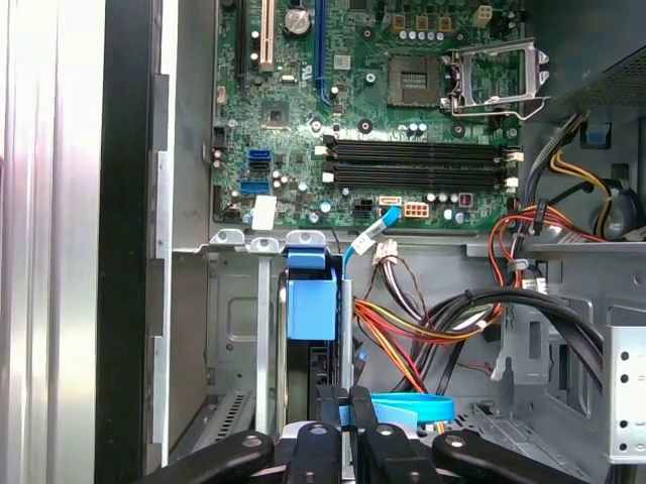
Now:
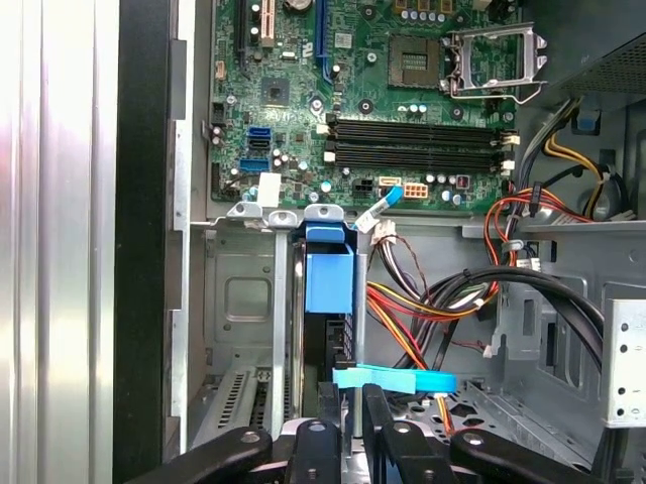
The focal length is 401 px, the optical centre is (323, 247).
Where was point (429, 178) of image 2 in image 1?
[430, 197]
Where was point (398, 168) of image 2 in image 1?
[398, 188]
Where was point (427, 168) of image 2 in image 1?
[428, 187]
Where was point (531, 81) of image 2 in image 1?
[533, 96]
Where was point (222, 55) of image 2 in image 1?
[224, 81]
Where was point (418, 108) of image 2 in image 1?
[418, 126]
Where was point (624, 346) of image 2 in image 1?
[624, 376]
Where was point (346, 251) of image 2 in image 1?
[330, 277]
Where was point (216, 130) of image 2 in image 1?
[217, 154]
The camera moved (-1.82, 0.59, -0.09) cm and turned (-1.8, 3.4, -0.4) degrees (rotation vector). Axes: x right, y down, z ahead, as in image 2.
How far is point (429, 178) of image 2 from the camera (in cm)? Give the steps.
Match in image 1: (430, 197)
Lens distortion: small
Corrected for the turn = (430, 197) rotated by (1.8, -3.4, 0.4) degrees = (406, 186)
Parallax in x = 406 - 429 = -23 px
Pixels from centre = 406 - 323 = 83 px
Depth = (focal length * move right - pixels from centre * move ahead) / parallax = (401 * (-1.82) - 83 * (-0.09)) / (-23) = (-729.82 - (-7.47)) / (-23) = -722.35 / (-23) = 31.4 cm
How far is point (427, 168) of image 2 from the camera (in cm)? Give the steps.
Match in image 1: (428, 187)
Lens distortion: small
Corrected for the turn = (428, 187) rotated by (1.8, -3.4, 0.4) degrees = (404, 176)
Parallax in x = 404 - 427 = -23 px
Pixels from centre = 404 - 323 = 81 px
Depth = (focal length * move right - pixels from centre * move ahead) / parallax = (401 * (-1.82) - 81 * (-0.09)) / (-23) = (-729.82 - (-7.29)) / (-23) = -722.53 / (-23) = 31.4 cm
